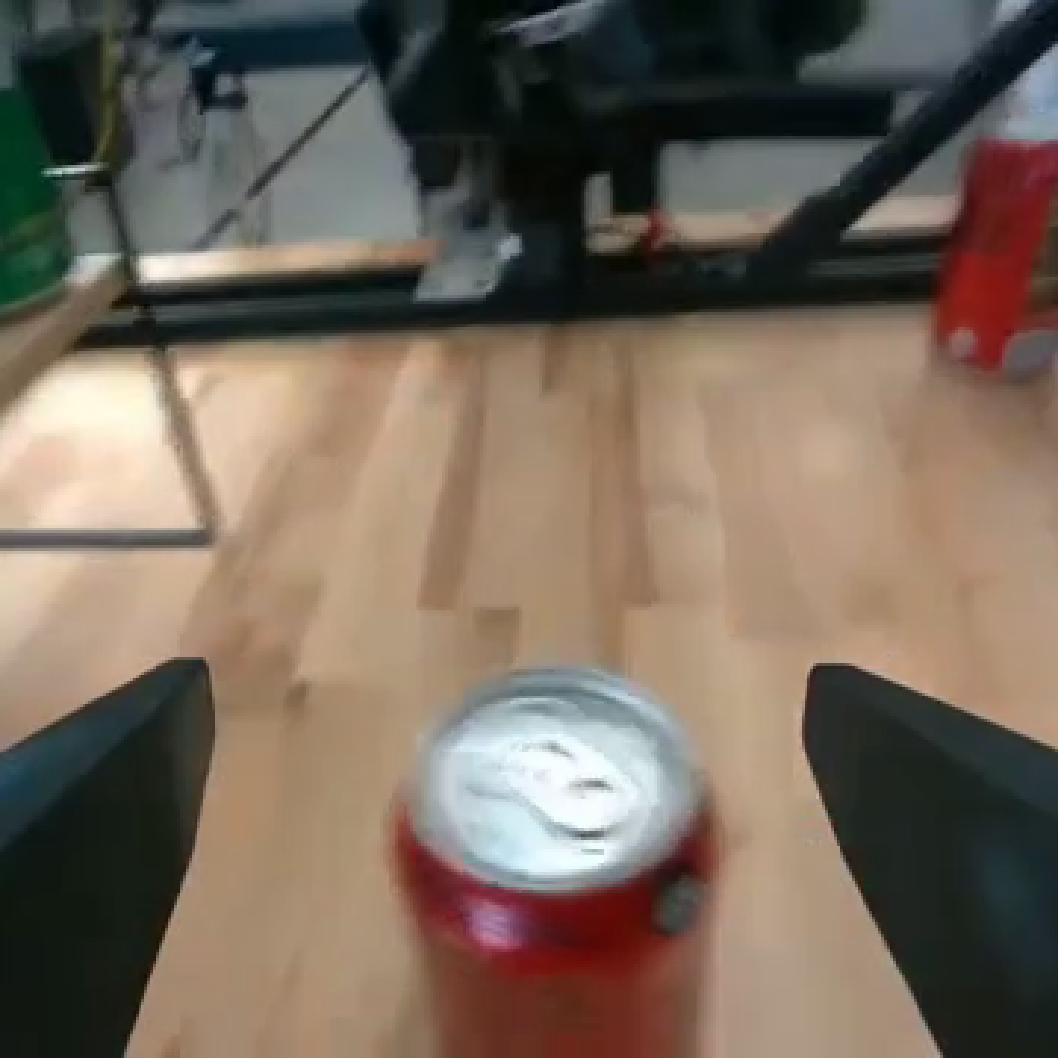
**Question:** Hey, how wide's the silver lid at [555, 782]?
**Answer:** I'd estimate 5.2 cm.

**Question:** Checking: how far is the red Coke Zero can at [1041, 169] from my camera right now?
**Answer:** I'd estimate 43.3 cm.

